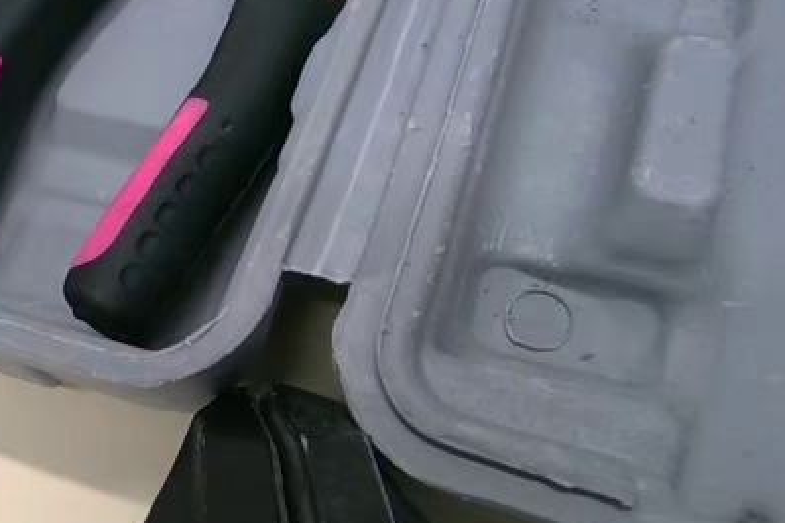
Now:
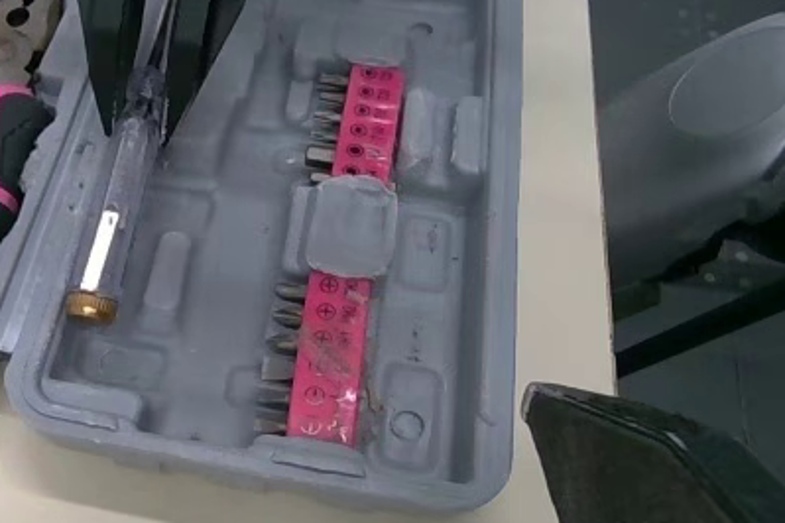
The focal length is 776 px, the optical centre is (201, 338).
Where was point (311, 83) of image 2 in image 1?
out of view
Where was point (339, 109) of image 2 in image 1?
out of view
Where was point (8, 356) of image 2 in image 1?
[340, 292]
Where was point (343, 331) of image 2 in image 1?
out of view
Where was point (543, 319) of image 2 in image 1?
out of view
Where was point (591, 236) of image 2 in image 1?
out of view
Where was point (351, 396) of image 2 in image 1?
out of view
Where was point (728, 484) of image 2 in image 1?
on the gripper
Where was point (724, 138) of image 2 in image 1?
out of view
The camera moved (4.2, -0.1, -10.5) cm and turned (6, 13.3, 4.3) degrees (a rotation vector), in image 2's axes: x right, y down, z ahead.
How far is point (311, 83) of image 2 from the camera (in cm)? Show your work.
In image 1: out of view, so can't triangulate
Depth ≈ 23.7 cm
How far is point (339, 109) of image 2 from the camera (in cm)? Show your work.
In image 1: out of view, so can't triangulate
Depth ≈ 23.1 cm
